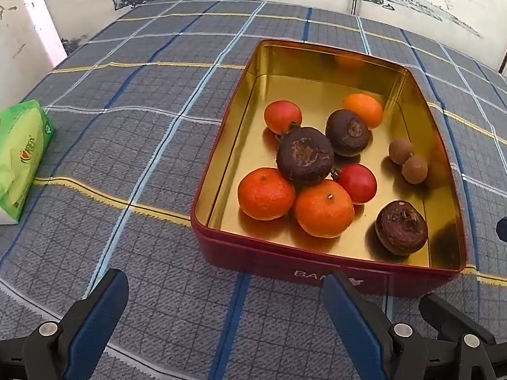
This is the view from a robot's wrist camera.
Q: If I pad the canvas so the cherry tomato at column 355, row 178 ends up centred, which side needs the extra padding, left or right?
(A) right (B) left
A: A
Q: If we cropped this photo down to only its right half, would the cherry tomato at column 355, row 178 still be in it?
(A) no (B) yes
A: B
